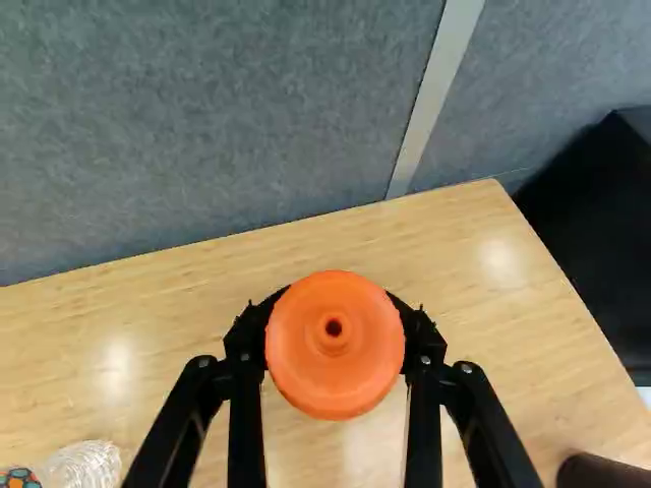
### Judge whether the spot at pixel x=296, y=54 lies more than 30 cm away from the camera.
no

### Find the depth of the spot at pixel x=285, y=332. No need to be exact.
about 11 cm

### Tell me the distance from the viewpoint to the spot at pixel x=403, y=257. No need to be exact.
about 36 cm

